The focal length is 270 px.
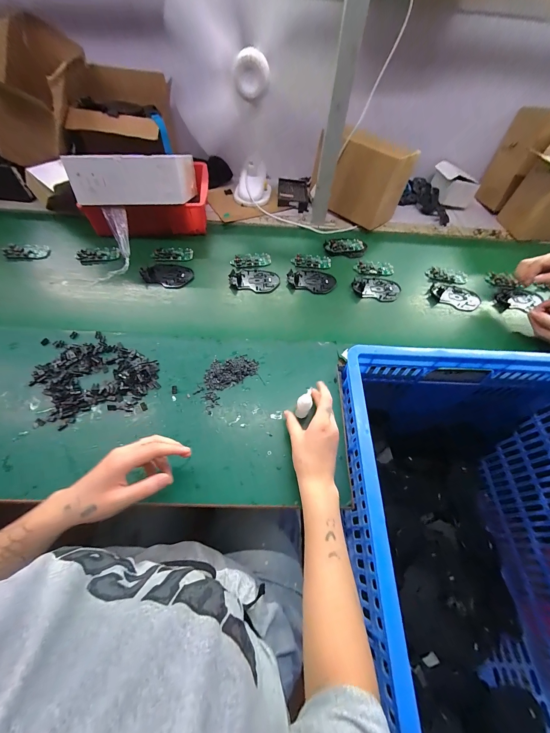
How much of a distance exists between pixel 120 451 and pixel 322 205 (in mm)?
755

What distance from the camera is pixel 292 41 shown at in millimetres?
668

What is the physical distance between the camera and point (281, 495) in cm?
40.5

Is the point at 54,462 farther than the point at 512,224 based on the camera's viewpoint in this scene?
No

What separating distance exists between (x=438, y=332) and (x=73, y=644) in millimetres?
708

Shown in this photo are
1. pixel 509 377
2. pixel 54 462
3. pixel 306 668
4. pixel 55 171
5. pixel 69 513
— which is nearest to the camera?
pixel 306 668

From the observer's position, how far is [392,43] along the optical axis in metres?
0.55

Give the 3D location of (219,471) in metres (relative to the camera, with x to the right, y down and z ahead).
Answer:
(-0.086, 0.163, 0.421)

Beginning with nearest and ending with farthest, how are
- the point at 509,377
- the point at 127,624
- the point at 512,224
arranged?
the point at 127,624 → the point at 509,377 → the point at 512,224

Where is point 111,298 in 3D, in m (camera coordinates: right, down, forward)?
(-0.360, -0.151, 0.603)

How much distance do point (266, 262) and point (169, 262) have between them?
23.5 centimetres

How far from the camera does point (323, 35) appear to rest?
0.74 metres

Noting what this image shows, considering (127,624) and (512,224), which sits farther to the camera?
(512,224)

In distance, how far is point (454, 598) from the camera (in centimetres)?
58.7

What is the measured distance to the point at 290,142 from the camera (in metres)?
0.95

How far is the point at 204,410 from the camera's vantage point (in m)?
0.47

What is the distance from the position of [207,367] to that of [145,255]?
0.36 meters

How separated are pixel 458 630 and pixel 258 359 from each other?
69.7 centimetres

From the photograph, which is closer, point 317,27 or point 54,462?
point 54,462

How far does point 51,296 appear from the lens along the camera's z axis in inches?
23.45

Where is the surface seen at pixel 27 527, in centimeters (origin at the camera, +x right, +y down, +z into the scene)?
(-27.9, 18.1, 30.7)

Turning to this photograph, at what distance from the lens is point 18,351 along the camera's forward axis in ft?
1.70

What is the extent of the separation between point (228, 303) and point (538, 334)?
651mm
